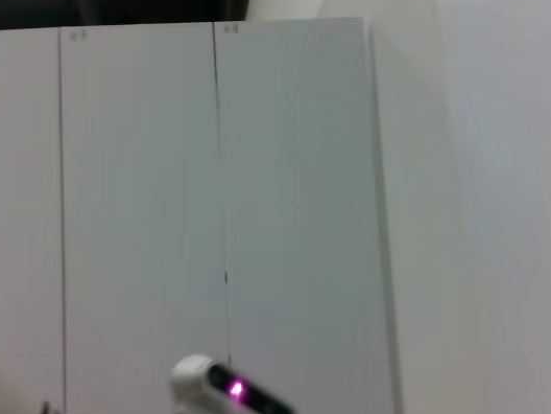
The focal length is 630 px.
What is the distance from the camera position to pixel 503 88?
2.920ft

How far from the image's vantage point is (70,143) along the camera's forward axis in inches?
56.76

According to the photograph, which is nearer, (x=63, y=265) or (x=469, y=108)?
(x=469, y=108)

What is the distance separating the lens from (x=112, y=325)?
54.49 inches

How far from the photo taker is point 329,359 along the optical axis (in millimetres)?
1392

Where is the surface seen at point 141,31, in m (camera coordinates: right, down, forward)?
(-0.313, -0.408, 1.497)

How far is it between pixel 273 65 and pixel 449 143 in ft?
1.853

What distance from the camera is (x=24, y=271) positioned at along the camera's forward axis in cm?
139.0

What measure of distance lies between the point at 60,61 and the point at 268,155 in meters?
0.524

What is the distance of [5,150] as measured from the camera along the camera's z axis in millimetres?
1430

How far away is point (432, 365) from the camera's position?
119.0cm

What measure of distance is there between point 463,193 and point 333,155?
0.483 meters

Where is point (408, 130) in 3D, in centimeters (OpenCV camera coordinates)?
(26.3, -15.2, 125.2)

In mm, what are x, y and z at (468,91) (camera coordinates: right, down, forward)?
(302, -181, 997)

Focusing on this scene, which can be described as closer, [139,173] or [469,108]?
[469,108]

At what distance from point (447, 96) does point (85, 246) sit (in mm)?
830

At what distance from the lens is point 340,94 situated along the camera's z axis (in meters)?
1.489

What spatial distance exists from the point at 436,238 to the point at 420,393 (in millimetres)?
334

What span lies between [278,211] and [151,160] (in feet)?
1.017

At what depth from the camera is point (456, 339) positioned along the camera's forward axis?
1079 millimetres

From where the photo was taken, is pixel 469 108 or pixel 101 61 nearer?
pixel 469 108
